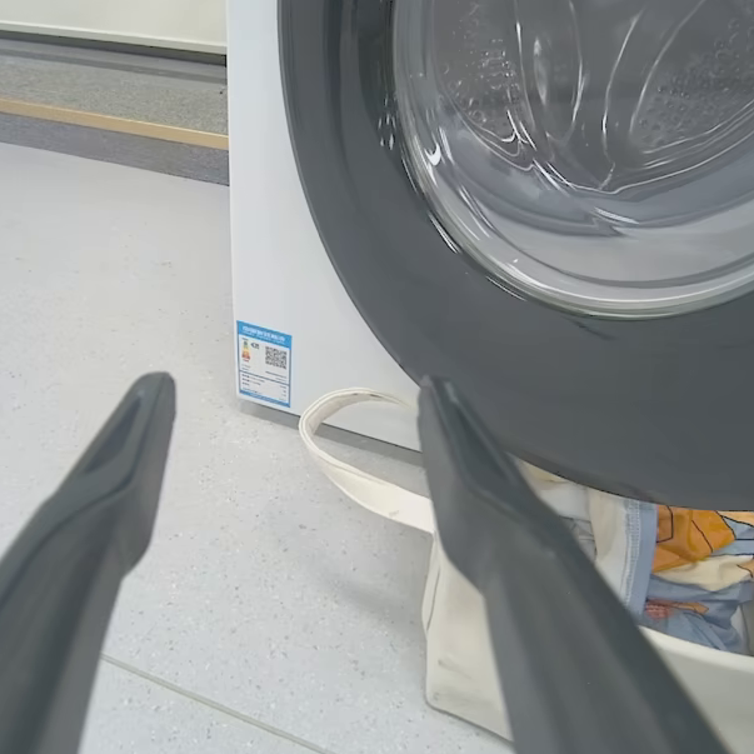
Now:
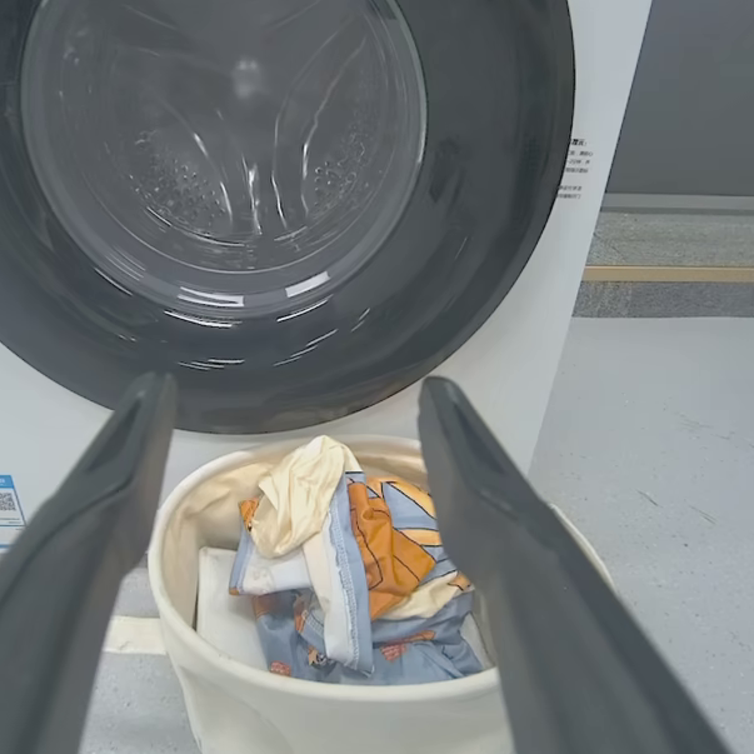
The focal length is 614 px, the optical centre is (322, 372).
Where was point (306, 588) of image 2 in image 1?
[581, 520]
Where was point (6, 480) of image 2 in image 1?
[286, 339]
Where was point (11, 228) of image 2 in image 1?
[372, 90]
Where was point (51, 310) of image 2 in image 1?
[387, 181]
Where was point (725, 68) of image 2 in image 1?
out of view
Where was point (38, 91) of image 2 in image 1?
out of view
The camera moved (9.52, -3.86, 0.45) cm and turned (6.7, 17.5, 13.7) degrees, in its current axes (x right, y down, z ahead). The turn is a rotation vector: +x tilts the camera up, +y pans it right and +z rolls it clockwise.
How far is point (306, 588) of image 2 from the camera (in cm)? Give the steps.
Same point in image 1: (581, 520)
Lens distortion: small
Corrected for the turn = (581, 520) rotated by (-6.7, -17.5, -13.7) degrees = (419, 541)
Disparity in x = 419 - 306 = 113 px
Pixels from centre = 419 - 322 = 97 px
Depth = (focal length * move right - pixels from centre * move ahead) / disparity = (614 * 9.52 - 97 * 0.45) / 113 = (5845.28 - 43.65) / 113 = 5801.63 / 113 = 51.3 cm
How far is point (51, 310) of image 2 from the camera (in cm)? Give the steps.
Same point in image 1: (387, 181)
Lens distortion: small
Corrected for the turn = (387, 181) rotated by (-6.7, -17.5, -13.7) degrees = (161, 266)
Disparity in x = 161 - 51 = 110 px
Pixels from centre = 161 - 322 = -161 px
Depth = (focal length * move right - pixels from centre * move ahead) / disparity = (614 * 9.52 - (-161) * 0.45) / 110 = (5845.28 - (-72.45)) / 110 = 5917.73 / 110 = 53.8 cm
